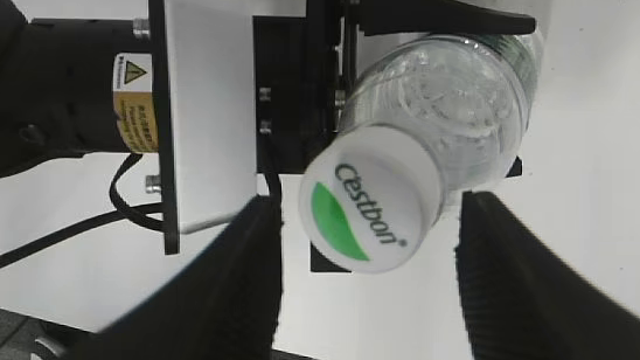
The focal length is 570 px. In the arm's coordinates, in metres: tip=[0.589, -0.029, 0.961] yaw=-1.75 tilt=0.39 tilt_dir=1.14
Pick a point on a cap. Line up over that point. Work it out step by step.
Cap: at (370, 198)
Spot straight below the gripper: (377, 227)
Error right in the image ≈ -0.001 m
Error up in the image ≈ 0.007 m
Image right, in the arm's axes = (cos(yaw), sin(yaw)) = (cos(-1.75), sin(-1.75)) = (-0.178, -0.984)
Image up, in the arm's axes = (-sin(yaw), cos(yaw)) = (0.984, -0.178)
Move = error right · image right + error up · image up = -0.001 · (-0.178, -0.984) + 0.007 · (0.984, -0.178) = (0.007, 0.000) m
Goal = tip + move = (0.589, -0.029) + (0.007, 0.000) = (0.596, -0.029) m
Length of the move = √(0.007² + 0.000²) = 0.007 m
Already lined up (within 0.02 m)? 0.007 < 0.02, so yes
